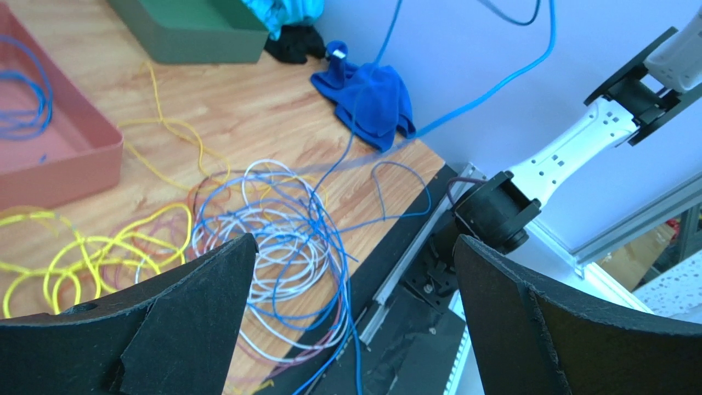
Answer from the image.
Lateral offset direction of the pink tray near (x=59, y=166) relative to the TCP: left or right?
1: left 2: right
1: left
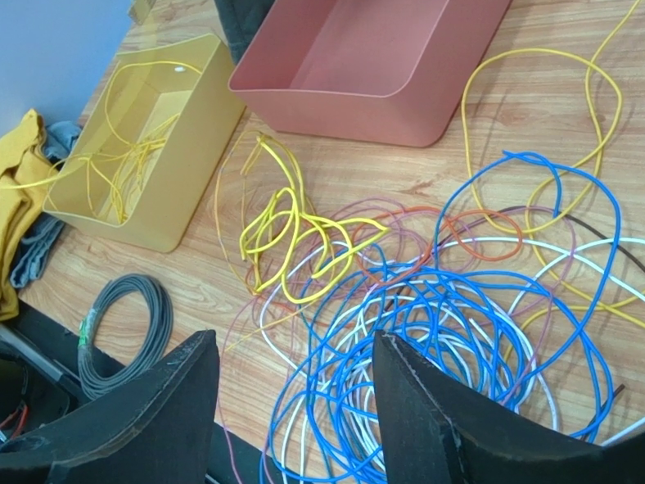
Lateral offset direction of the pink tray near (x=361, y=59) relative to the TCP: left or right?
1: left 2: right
2: right
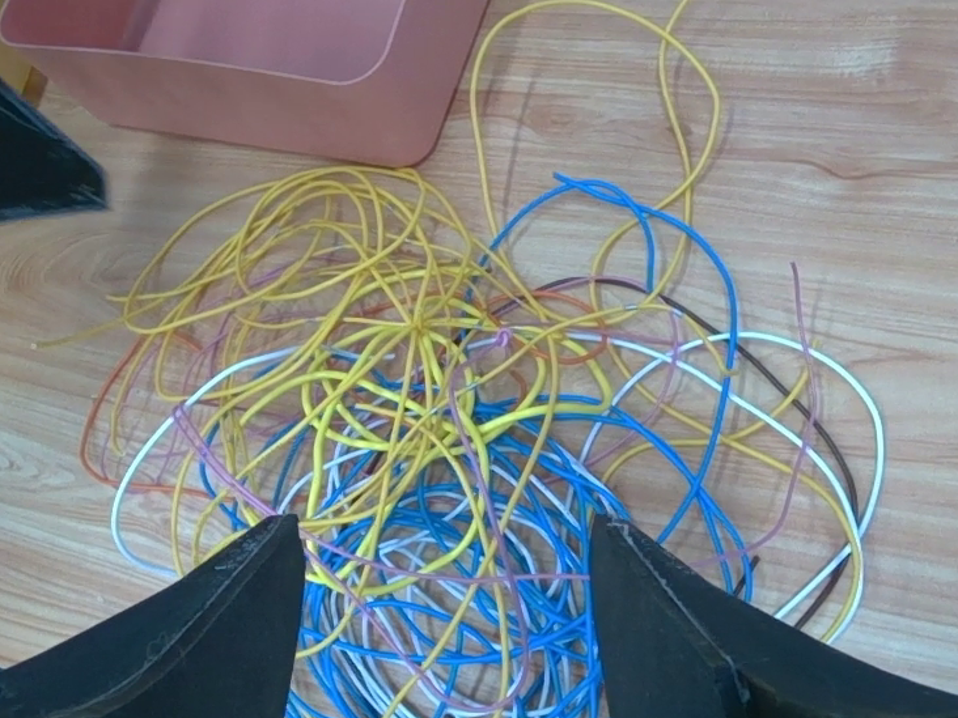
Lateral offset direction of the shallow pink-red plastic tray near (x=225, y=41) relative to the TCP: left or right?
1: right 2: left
2: left
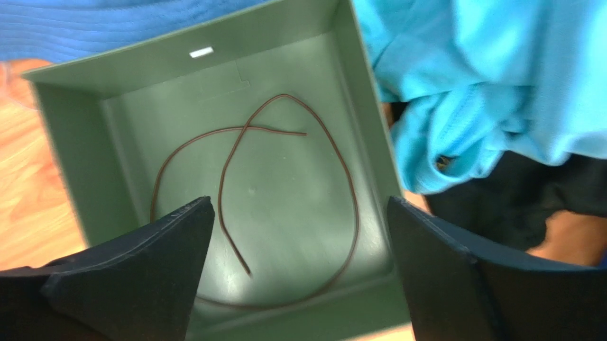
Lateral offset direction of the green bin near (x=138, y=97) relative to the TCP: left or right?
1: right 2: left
2: left
